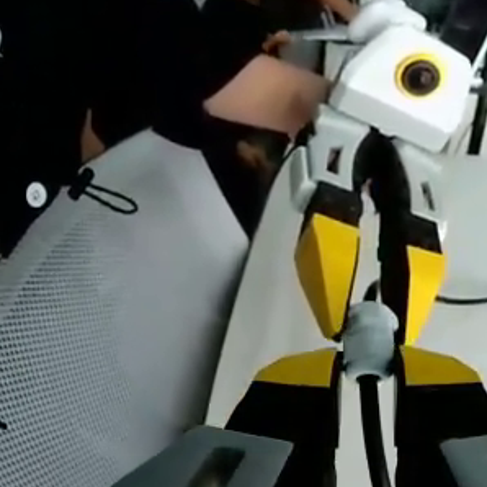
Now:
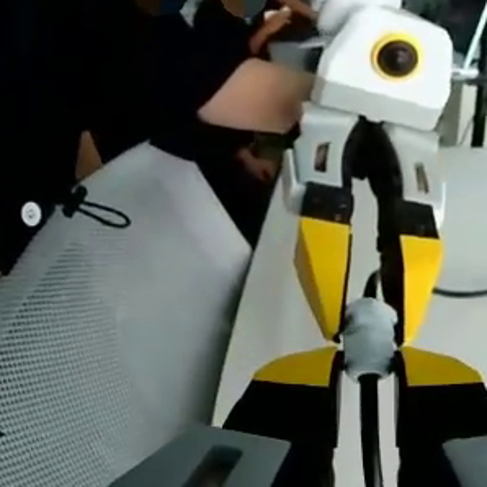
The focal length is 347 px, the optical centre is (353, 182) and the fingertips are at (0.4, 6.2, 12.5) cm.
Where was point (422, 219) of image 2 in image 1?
[427, 234]
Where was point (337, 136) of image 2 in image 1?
[350, 142]
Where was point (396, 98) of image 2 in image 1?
[413, 116]
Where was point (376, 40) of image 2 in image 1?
[403, 57]
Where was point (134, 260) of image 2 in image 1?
[136, 248]
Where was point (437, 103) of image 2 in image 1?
[450, 125]
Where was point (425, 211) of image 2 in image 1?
[430, 227]
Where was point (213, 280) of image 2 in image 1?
[211, 272]
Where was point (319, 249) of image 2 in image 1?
[330, 249]
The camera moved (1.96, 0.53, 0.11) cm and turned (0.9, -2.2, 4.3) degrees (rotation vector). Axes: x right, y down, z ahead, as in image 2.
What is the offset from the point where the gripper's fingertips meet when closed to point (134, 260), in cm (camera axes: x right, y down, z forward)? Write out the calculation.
In image 1: (136, 248)
Lens distortion: too large to triangulate
Depth by eye ≈ 25.0 cm
Right of the camera ≈ -18.9 cm
Down from the camera ≈ 6.7 cm
Offset = (right, down, depth) − fingertips = (-18.9, 6.7, 25.0) − (0.4, 6.2, 12.5) = (-19.3, 0.5, 12.5) cm
If I closed now, would that point be between the fingertips? no
